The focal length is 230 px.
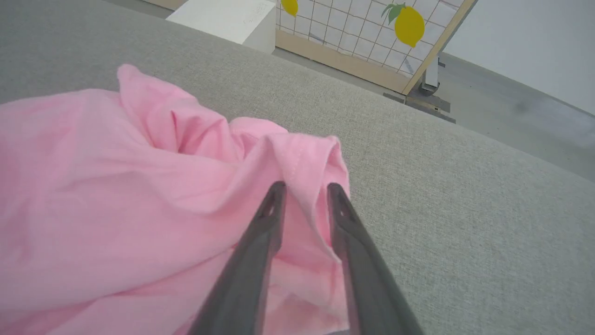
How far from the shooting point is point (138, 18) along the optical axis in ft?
0.841

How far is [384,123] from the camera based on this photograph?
0.732ft

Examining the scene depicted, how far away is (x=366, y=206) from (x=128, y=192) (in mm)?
152

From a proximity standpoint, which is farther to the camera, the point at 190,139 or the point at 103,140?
the point at 190,139

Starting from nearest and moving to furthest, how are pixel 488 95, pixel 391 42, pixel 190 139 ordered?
pixel 190 139 < pixel 391 42 < pixel 488 95

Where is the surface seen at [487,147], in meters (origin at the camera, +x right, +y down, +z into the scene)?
(0.197, -0.020, 0.231)

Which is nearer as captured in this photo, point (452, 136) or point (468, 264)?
point (468, 264)

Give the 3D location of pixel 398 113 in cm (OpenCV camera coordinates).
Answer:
(10.6, -5.5, 23.6)

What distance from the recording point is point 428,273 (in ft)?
0.512

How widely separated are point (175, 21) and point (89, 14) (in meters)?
0.396

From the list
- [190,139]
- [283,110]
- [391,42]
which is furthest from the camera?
[391,42]

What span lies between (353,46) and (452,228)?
0.661m

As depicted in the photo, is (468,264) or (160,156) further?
(468,264)

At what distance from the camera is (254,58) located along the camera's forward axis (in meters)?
0.249

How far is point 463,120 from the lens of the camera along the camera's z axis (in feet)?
2.482

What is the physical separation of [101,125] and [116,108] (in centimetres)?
1.4

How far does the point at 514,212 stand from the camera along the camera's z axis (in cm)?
19.2

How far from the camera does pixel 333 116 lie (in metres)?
0.217

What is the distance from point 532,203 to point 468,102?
2.490 feet

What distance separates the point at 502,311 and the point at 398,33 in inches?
26.10

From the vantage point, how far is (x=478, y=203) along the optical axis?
19.1 centimetres

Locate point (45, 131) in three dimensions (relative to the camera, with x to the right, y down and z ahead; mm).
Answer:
(-138, -19, 120)

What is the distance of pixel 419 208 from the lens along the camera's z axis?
18.0 cm
